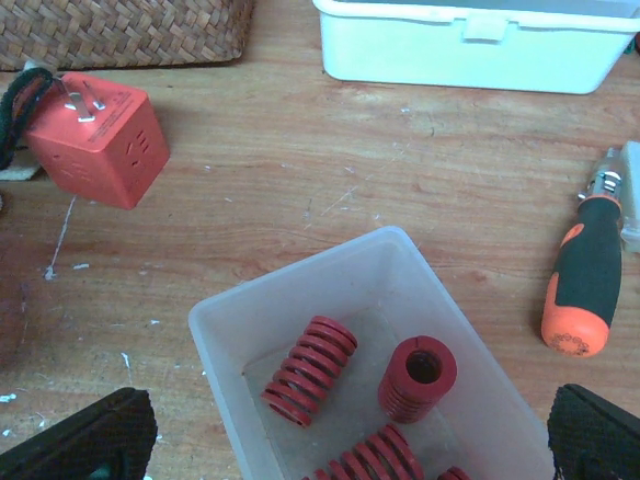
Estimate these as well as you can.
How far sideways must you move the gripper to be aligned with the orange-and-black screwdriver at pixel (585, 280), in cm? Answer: 13.2 cm right
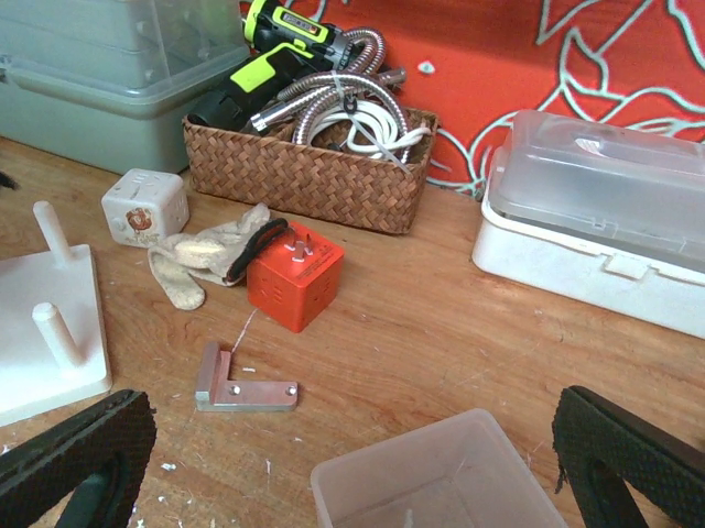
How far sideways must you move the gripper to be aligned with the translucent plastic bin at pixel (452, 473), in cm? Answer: 6.2 cm right
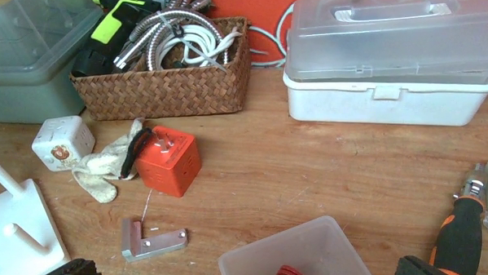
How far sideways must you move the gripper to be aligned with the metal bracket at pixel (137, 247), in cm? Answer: 12.2 cm left
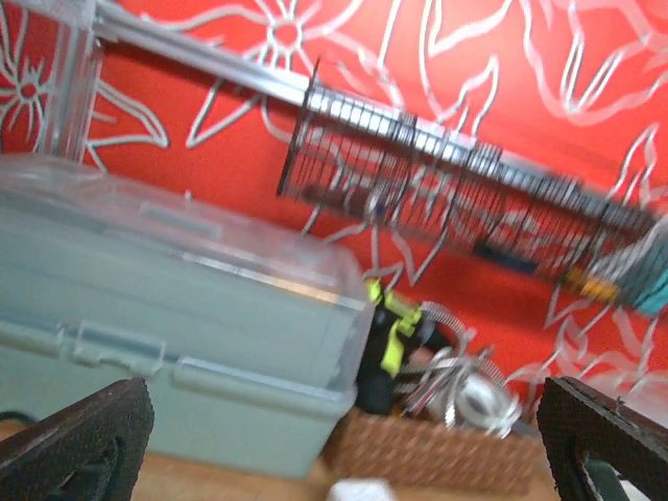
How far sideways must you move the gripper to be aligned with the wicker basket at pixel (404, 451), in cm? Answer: 6.5 cm right
